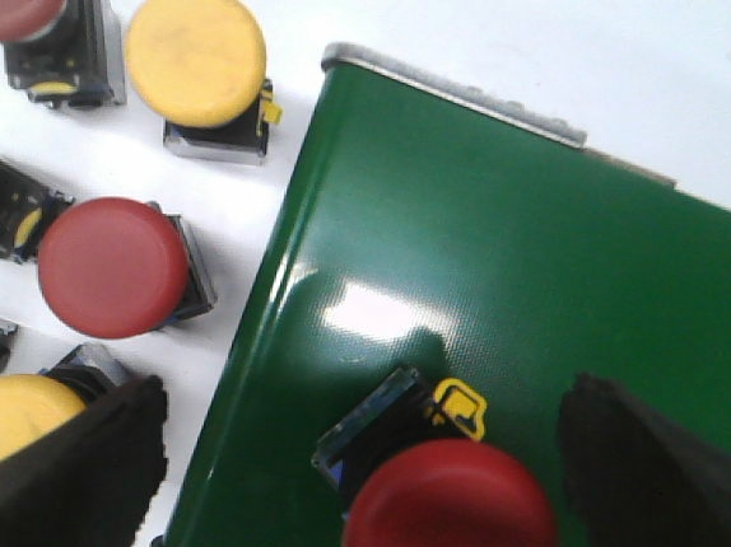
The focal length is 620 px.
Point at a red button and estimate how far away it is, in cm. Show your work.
Location: (450, 531)
Edge pixels: (347, 524), (554, 524)
Apparent size = 554 - 347 = 207 px
Physical size ≈ 3.8 cm
Distance from the camera = focal length * physical size / apparent size = 620 * 3.8 / 207 = 11.4 cm
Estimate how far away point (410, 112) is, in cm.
18.3
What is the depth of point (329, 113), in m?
0.183
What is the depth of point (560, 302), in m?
0.188
